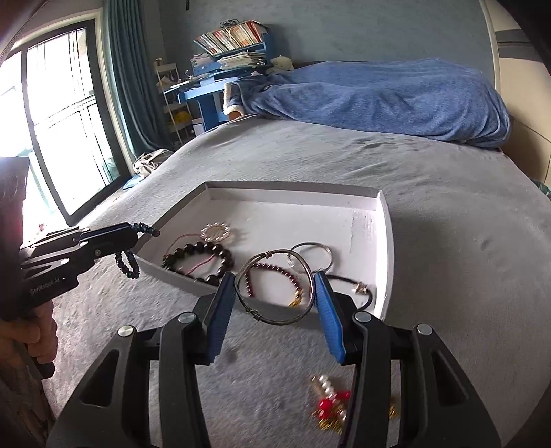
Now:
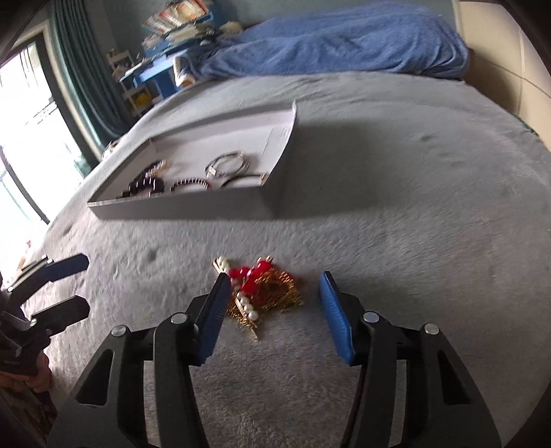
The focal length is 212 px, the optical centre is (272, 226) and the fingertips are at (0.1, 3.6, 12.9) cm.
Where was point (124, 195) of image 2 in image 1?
[178, 254]
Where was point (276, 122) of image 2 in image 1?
[356, 206]
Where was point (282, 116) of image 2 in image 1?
[362, 202]
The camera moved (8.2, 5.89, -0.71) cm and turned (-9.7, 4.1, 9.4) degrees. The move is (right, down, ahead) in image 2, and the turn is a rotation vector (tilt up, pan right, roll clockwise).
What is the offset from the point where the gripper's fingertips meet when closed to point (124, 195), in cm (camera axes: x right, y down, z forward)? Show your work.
Match in image 1: (178, 254)
Lens distortion: too large to triangulate
Estimated depth ≈ 25.2 cm
Right of the camera ≈ -21.6 cm
Down from the camera ≈ -4.5 cm
Offset = (right, down, depth) - fingertips = (-21.6, -4.5, 25.2) - (0.1, 3.6, 12.9) = (-21.7, -8.1, 12.3) cm
Is that point where the fingertips would close? no
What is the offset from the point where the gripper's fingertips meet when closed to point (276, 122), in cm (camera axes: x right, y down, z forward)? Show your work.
Match in image 1: (356, 206)
Lens distortion: too large to triangulate
Estimated depth ≈ 28.4 cm
Right of the camera ≈ 0.5 cm
Down from the camera ≈ -15.1 cm
Offset = (right, down, depth) - fingertips = (0.5, -15.1, 28.4) - (0.1, 3.6, 12.9) = (0.4, -18.7, 15.5) cm
Is that point where the fingertips would close? no
